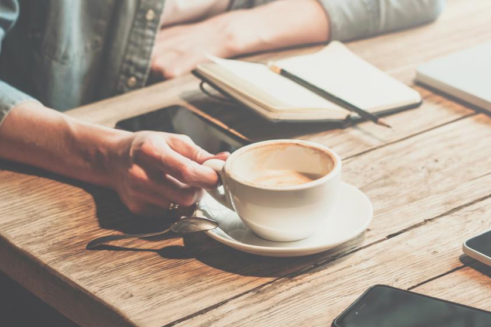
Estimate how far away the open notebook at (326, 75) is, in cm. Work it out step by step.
Edges: (192, 71), (421, 102)
True size parallel to the image plane ≈ 28.1 cm
Size in pixels = √((421 − 192)² + (102 − 71)²) = 231 px
Focal length ≈ 890 px
Depth = focal length × true size / size in pixels = 890 × 28.1 / 231 = 108.3 cm
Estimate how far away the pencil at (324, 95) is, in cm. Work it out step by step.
Edges: (267, 65), (389, 127)
True size parallel to the image plane ≈ 16.3 cm
Size in pixels = √((389 − 267)² + (127 − 65)²) = 137 px
Depth = focal length × true size / size in pixels = 890 × 16.3 / 137 = 105.9 cm
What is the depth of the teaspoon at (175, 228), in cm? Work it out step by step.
Edges: (87, 243), (218, 223)
True size parallel to the image plane ≈ 11.9 cm
Size in pixels = √((218 − 87)² + (243 − 223)²) = 133 px
Depth = focal length × true size / size in pixels = 890 × 11.9 / 133 = 79.6 cm
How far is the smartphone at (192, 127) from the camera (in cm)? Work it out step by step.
Edges: (114, 125), (252, 143)
True size parallel to the image plane ≈ 16.1 cm
Size in pixels = √((252 − 114)² + (143 − 125)²) = 139 px
Depth = focal length × true size / size in pixels = 890 × 16.1 / 139 = 103.1 cm
